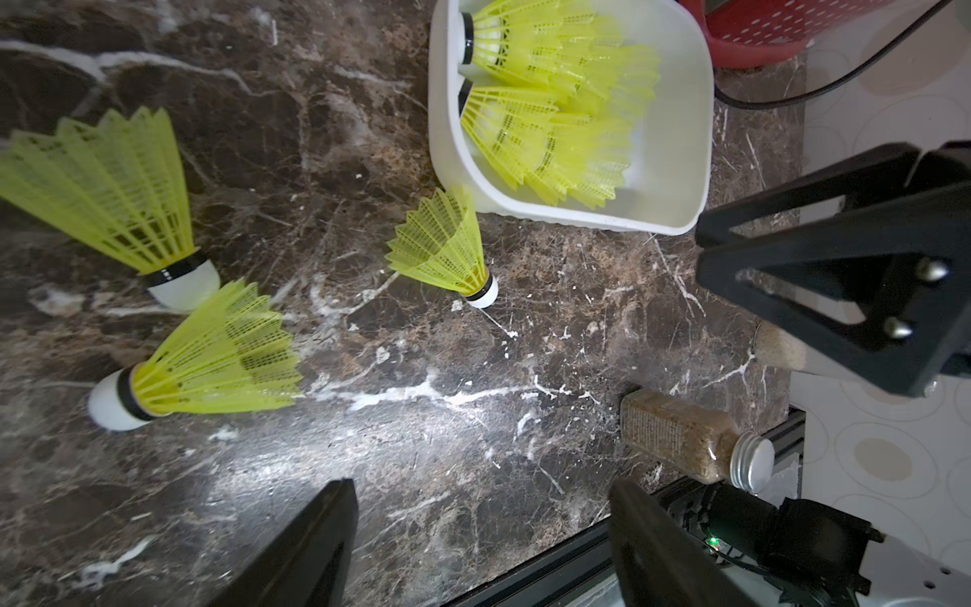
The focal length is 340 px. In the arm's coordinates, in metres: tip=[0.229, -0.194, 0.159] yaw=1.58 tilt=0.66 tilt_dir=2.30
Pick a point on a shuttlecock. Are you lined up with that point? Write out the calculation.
Shuttlecock: at (99, 180)
Spot straight below the gripper: (366, 373)
Gap right in the picture ≈ -0.104 m
Gap up in the picture ≈ 0.092 m
Picture right, in the arm's axes = (cos(yaw), sin(yaw)) = (cos(1.58), sin(1.58)) = (-0.009, 1.000)
Picture up, in the arm's axes = (-sin(yaw), cos(yaw)) = (-1.000, -0.009)
Move = gap right × picture right + gap up × picture up = -0.104 × (-0.009, 1.000) + 0.092 × (-1.000, -0.009) = (-0.091, -0.105) m
Target = tip + move = (0.229, -0.194) + (-0.091, -0.105) = (0.138, -0.299) m
Length of the move = √((-0.091)² + (-0.105)²) = 0.139 m
Lined up (within 0.02 m)? 0.139 ≥ 0.02, so no
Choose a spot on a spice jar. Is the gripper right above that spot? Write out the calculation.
Spice jar: at (693, 437)
Spot straight below the gripper: (366, 373)
Gap right in the picture ≈ 0.251 m
Gap up in the picture ≈ -0.067 m
Picture right, in the arm's axes = (cos(yaw), sin(yaw)) = (cos(1.58), sin(1.58)) = (-0.009, 1.000)
Picture up, in the arm's axes = (-sin(yaw), cos(yaw)) = (-1.000, -0.009)
Move = gap right × picture right + gap up × picture up = 0.251 × (-0.009, 1.000) + (-0.067) × (-1.000, -0.009) = (0.065, 0.252) m
Target = tip + move = (0.229, -0.194) + (0.065, 0.252) = (0.294, 0.058) m
Length of the move = √(0.065² + 0.252²) = 0.260 m
Lined up (within 0.02 m)? 0.260 ≥ 0.02, so no
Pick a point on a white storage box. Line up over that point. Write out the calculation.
White storage box: at (659, 203)
Spot straight below the gripper: (366, 373)
Gap right in the picture ≈ 0.265 m
Gap up in the picture ≈ 0.127 m
Picture right, in the arm's axes = (cos(yaw), sin(yaw)) = (cos(1.58), sin(1.58)) = (-0.009, 1.000)
Picture up, in the arm's axes = (-sin(yaw), cos(yaw)) = (-1.000, -0.009)
Move = gap right × picture right + gap up × picture up = 0.265 × (-0.009, 1.000) + 0.127 × (-1.000, -0.009) = (-0.129, 0.264) m
Target = tip + move = (0.229, -0.194) + (-0.129, 0.264) = (0.100, 0.070) m
Length of the move = √((-0.129)² + 0.264²) = 0.294 m
Lined up to begin with (within 0.02 m)? 0.294 ≥ 0.02, so no
